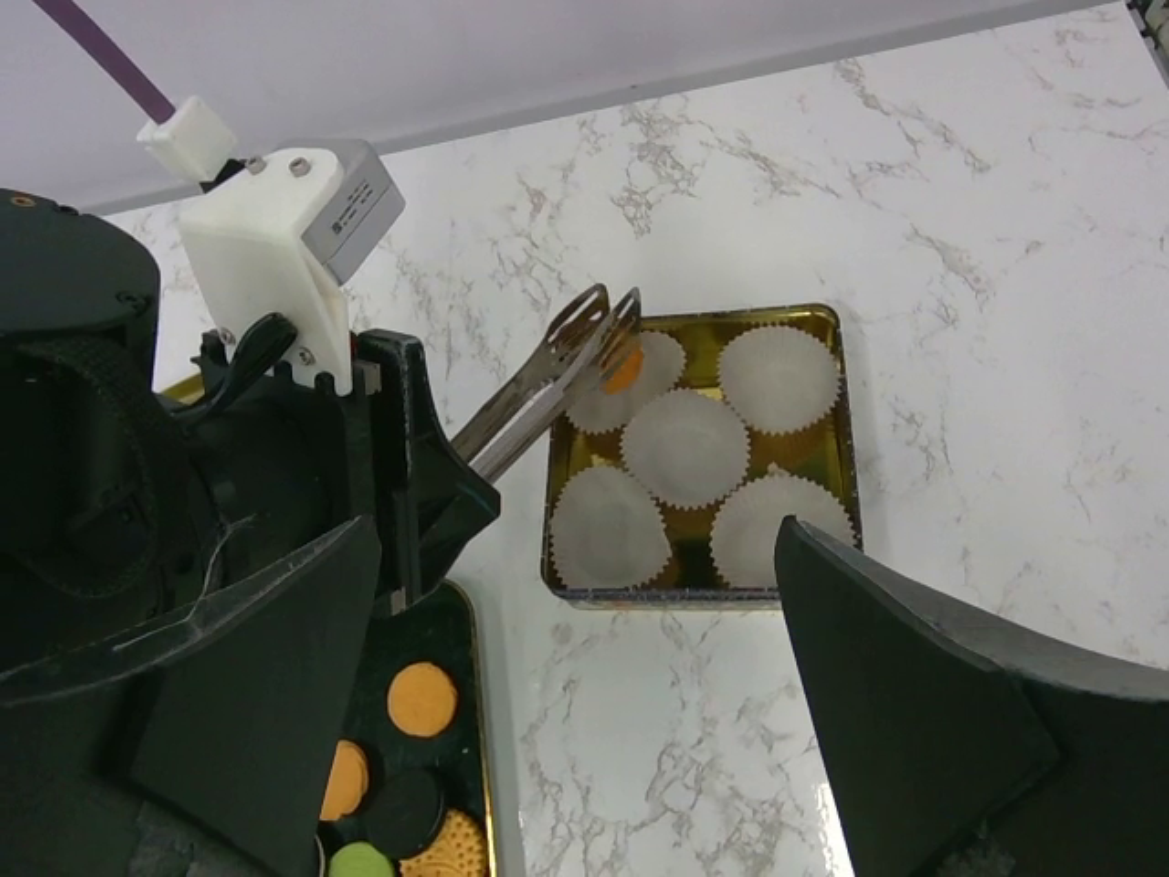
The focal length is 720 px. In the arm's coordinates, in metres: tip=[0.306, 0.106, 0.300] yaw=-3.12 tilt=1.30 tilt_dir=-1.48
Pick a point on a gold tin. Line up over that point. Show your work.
Gold tin: pixel (831, 329)
Spot straight below the gripper: (696, 682)
Error right in the picture: about 0.098 m
Error up in the picture: about 0.191 m
Picture right, in the arm's axes = (cos(yaw), sin(yaw)) = (cos(-3.12), sin(-3.12)) = (-1.000, -0.022)
Picture up, in the arm's axes = (-sin(yaw), cos(yaw)) = (0.022, -1.000)
Move = error right * picture right + error up * picture up = 0.098 * (-1.000, -0.022) + 0.191 * (0.022, -1.000) = (-0.094, -0.193) m
Target = tip + move = (0.306, 0.106) + (-0.094, -0.193) = (0.212, -0.087) m
Length of the move = sqrt((-0.094)^2 + (-0.193)^2) = 0.215 m
Lined up already (within 0.02 m)? 0.215 >= 0.02, so no
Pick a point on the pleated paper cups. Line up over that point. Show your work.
Pleated paper cups: pixel (685, 444)
Spot straight below the gripper: (696, 682)
Error right in the picture: about 0.007 m
Error up in the picture: about 0.131 m
Picture right, in the arm's axes = (cos(yaw), sin(yaw)) = (cos(-3.12), sin(-3.12)) = (-1.000, -0.022)
Picture up, in the arm's axes = (-sin(yaw), cos(yaw)) = (0.022, -1.000)
Move = error right * picture right + error up * picture up = 0.007 * (-1.000, -0.022) + 0.131 * (0.022, -1.000) = (-0.004, -0.131) m
Target = tip + move = (0.306, 0.106) + (-0.004, -0.131) = (0.302, -0.025) m
Length of the move = sqrt((-0.004)^2 + (-0.131)^2) = 0.131 m
Lined up already (within 0.02 m)? 0.131 >= 0.02, so no
